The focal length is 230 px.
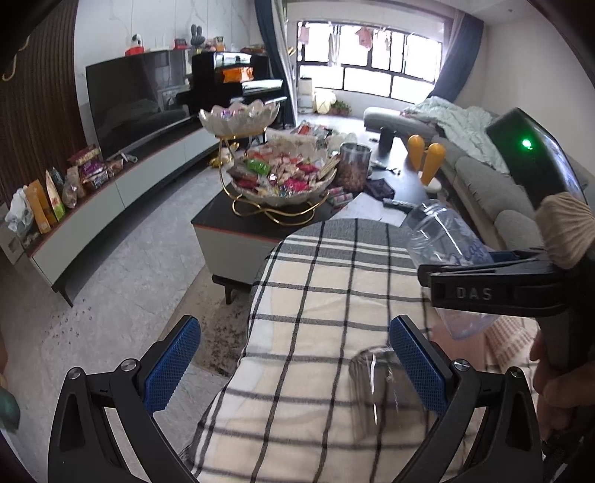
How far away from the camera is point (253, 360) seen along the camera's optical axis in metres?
0.243

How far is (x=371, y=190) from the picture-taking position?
2.263 feet

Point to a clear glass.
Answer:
[383, 390]

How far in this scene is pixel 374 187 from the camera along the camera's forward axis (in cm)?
70.1

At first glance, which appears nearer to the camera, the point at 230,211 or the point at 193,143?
the point at 230,211

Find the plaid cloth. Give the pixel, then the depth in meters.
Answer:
[327, 297], 0.309 meters

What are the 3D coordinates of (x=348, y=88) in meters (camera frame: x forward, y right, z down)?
(3.471, 1.022, -3.157)

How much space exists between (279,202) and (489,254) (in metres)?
0.432

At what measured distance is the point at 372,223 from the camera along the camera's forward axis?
0.429 metres

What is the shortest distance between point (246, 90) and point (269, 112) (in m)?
1.807

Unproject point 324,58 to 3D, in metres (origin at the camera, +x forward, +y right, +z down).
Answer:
(3.094, 0.542, -3.613)

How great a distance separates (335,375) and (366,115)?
2.462 m

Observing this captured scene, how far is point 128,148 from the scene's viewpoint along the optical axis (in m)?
1.171

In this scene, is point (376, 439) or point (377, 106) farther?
point (377, 106)

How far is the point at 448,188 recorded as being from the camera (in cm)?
157.9

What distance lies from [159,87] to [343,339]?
6.969ft

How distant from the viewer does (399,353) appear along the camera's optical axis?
0.093m

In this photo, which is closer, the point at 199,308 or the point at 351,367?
the point at 351,367

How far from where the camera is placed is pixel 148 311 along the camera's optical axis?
81.1 centimetres
